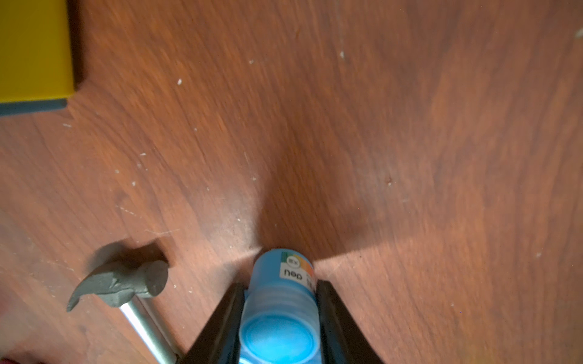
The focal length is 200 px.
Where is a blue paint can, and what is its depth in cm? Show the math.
Location: (280, 320)
Endpoints: (244, 307), (316, 305)
Size in the image = √((316 − 244)² + (307 − 305)²) = 72 px
True size ≈ 2.8 cm
Depth = focal length × true size ÷ size in the image = 200 × 2.8 ÷ 72 = 7.8 cm
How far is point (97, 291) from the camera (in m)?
0.107
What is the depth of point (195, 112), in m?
0.079
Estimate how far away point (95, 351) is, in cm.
16.0
